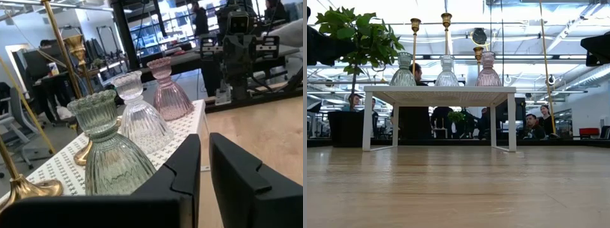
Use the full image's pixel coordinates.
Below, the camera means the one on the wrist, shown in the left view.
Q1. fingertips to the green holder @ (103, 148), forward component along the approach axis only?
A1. About 6.5 centimetres.

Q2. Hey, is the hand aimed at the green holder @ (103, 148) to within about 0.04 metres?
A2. No

